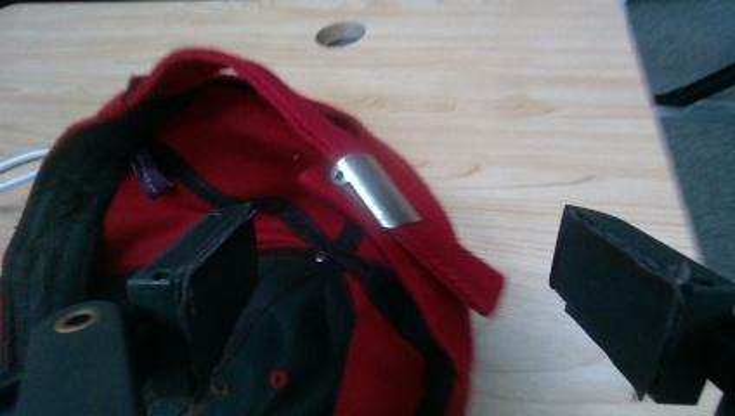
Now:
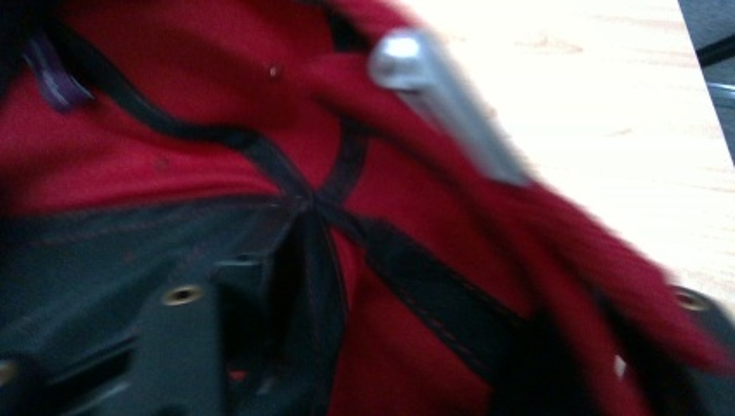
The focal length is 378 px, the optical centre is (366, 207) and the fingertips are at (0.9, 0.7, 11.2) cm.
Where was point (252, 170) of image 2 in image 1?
[285, 229]
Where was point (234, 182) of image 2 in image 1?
[273, 239]
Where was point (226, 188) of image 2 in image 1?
[266, 243]
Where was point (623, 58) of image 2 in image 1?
[587, 114]
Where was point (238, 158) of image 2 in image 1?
[274, 221]
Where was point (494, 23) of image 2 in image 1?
[479, 92]
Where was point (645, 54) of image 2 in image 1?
[607, 110]
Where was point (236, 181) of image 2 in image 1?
[274, 238]
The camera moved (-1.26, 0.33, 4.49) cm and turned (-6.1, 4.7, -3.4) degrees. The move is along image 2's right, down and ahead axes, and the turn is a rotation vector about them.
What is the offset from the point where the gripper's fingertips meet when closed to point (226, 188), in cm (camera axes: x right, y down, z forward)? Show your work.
In image 1: (266, 243)
Lens distortion: small
With the camera's turn undone = (266, 243) rotated by (6.1, -4.7, 3.4) degrees = (232, 196)
Disparity in y = 196 − 188 = 8 px, too small to triangulate
Depth by eye ≈ 16.4 cm
Right of the camera = (x − centre x) × depth ÷ focal length = (226 − 366) × 16.4 ÷ 378 = -6.1 cm
Down from the camera = (y − centre y) × depth ÷ focal length = (188 − 207) × 16.4 ÷ 378 = -0.8 cm
Offset = (right, down, depth) − fingertips = (-6.1, -0.8, 16.4) − (0.9, 0.7, 11.2) = (-7.0, -1.5, 5.2) cm
Would closing now pinch that exact spot? no
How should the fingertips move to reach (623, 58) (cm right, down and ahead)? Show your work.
In image 1: (587, 114)
Lens distortion: small
With the camera's turn undone = (587, 114) rotated by (6.1, -4.7, 3.4) degrees = (559, 88)
Disparity in x = 559 − 623 = -64 px
Pixels from centre = 559 − 366 = 193 px
Depth = (focal length × move right − pixels from centre × move ahead) ÷ disparity = (378 × (-1.26) − 193 × 4.49) ÷ (-64) = (-476.28 − 866.57) ÷ (-64) = -1342.85 ÷ (-64) = 21.0 cm
Right of the camera ≈ 14.4 cm
Down from the camera ≈ -8.4 cm
Offset = (right, down, depth) − fingertips = (14.4, -8.4, 21.0) − (0.9, 0.7, 11.2) = (13.5, -9.1, 9.8) cm
Would closing now pinch that exact spot? no
